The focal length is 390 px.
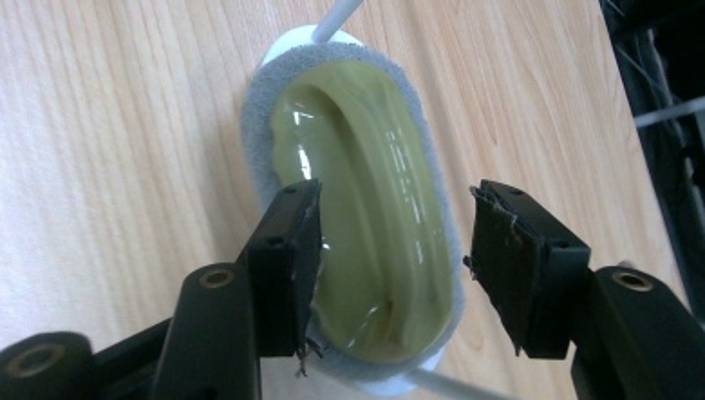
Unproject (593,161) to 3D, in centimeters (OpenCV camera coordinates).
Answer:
(19.5, -3.1, 31.2)

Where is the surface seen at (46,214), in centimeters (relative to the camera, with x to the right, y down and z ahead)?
(-11.1, 0.5, 14.3)

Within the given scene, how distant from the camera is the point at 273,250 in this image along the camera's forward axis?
72 mm

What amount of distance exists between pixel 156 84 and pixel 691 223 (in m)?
1.781

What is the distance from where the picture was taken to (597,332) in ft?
0.217

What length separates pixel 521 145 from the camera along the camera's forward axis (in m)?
0.273

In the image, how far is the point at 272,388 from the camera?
6.79 inches

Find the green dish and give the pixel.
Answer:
[366,203]

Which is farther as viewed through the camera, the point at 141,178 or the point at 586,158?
the point at 586,158

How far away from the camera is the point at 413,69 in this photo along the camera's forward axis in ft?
0.779

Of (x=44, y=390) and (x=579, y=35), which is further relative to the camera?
(x=579, y=35)

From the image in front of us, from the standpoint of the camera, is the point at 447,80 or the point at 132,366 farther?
the point at 447,80

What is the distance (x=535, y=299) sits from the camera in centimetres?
7.4

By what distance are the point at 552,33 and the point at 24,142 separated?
34.6 cm

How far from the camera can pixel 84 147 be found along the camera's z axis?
0.498 feet

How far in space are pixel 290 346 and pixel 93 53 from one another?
5.93 inches

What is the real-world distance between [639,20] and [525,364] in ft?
5.563

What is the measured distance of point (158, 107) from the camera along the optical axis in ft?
0.547
